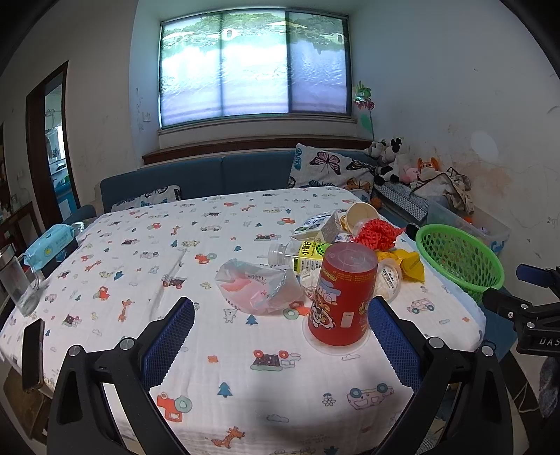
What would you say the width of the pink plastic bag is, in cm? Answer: 6.7 cm.
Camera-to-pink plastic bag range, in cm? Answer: 28.7 cm.
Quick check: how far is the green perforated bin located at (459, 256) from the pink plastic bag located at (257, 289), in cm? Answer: 59.2 cm.
